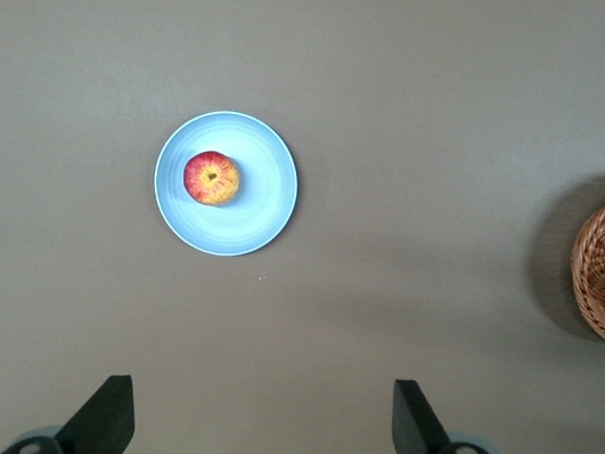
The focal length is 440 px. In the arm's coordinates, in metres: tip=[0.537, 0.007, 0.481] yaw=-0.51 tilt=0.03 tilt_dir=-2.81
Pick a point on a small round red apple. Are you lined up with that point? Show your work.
Small round red apple: at (211, 171)
Where the gripper would land: (292, 243)
Error right in the picture ~ -0.103 m
Error up in the picture ~ 0.104 m
Picture right, in the arm's axes = (cos(yaw), sin(yaw)) = (cos(-0.51), sin(-0.51)) = (0.873, -0.488)
Picture up, in the arm's axes = (-sin(yaw), cos(yaw)) = (0.488, 0.873)
Move = error right * picture right + error up * picture up = -0.103 * (0.873, -0.488) + 0.104 * (0.488, 0.873) = (-0.039, 0.141) m
Goal = tip + move = (0.537, 0.007) + (-0.039, 0.141) = (0.498, 0.148) m
Length of the move = sqrt((-0.039)**2 + 0.141**2) = 0.146 m
Lined up (within 0.02 m)? 0.146 >= 0.02, so no
